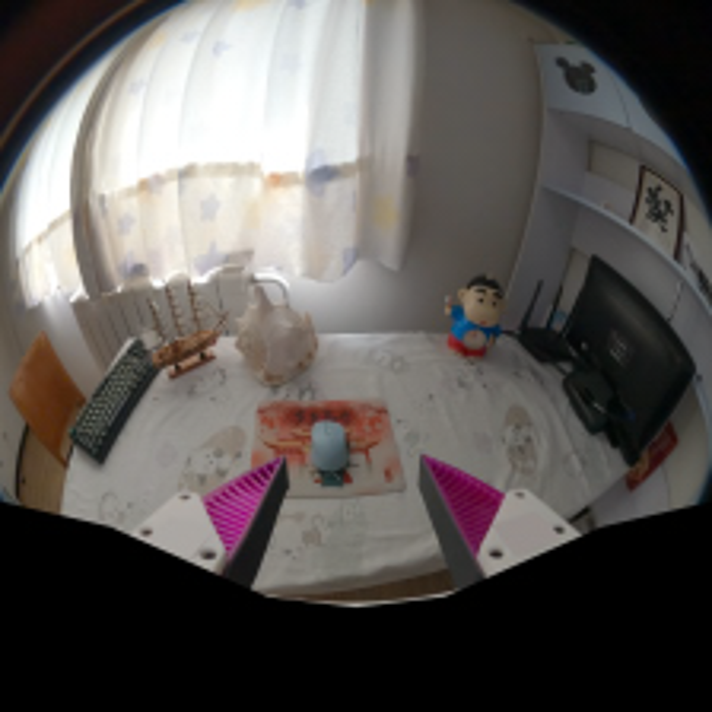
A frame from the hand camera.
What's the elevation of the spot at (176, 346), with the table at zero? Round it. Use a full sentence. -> Measured up from the table, the spot at (176, 346) is at 0.08 metres.
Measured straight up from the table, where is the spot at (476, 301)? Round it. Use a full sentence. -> Measured up from the table, the spot at (476, 301) is at 0.17 metres.
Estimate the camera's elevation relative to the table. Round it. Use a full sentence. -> The camera is 0.44 metres above the table.
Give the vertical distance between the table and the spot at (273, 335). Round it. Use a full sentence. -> Relative to the table, the height of the spot at (273, 335) is 0.10 metres.
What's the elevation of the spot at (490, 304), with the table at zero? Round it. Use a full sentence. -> The spot at (490, 304) is 0.17 metres above the table.
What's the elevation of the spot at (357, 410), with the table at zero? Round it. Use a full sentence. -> The spot at (357, 410) is 0.00 metres above the table.
